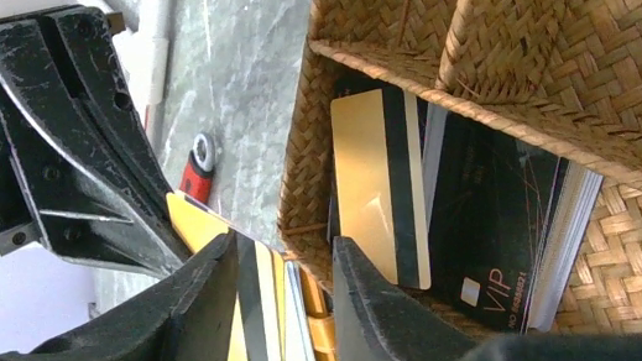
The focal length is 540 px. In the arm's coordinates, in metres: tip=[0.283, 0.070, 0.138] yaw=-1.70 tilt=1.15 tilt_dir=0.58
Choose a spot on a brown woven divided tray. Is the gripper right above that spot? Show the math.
Brown woven divided tray: pixel (590, 12)
Going straight down, the gripper lands at: (521, 209)
Error right in the image ~ 0.017 m
Error up in the image ~ 0.075 m
Image right, in the arm's axes = (cos(yaw), sin(yaw)) = (cos(-1.70), sin(-1.70)) = (-0.129, -0.992)
Image up, in the arm's axes = (-sin(yaw), cos(yaw)) = (0.992, -0.129)
Move = error right * image right + error up * image up = 0.017 * (-0.129, -0.992) + 0.075 * (0.992, -0.129) = (0.072, -0.027) m
Target = tip + move = (0.283, 0.070) + (0.072, -0.027) = (0.355, 0.043) m
Distance to move = sqrt(0.072**2 + (-0.027)**2) = 0.077 m
Lined up (within 0.02 m)? 0.077 >= 0.02, so no
